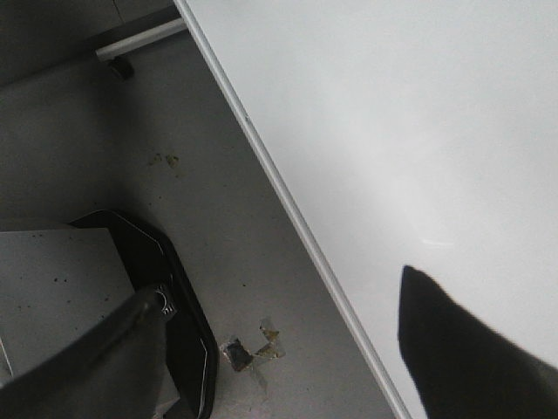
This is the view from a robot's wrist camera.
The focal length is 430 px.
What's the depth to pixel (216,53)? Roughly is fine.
48 cm
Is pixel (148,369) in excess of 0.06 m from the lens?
yes
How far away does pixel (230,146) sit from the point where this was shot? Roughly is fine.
116 cm
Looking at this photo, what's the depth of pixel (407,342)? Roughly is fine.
11 cm
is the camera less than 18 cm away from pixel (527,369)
yes
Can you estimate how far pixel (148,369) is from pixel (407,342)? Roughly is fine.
6 cm
